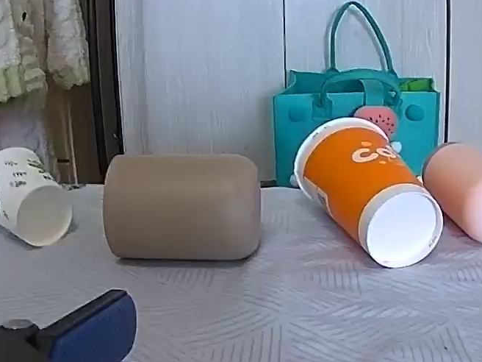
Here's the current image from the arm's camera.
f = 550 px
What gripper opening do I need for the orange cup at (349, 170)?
6.5 cm
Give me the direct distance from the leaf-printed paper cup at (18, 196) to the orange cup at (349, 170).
25.4 cm
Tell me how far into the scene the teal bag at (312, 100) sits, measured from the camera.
93.0 cm
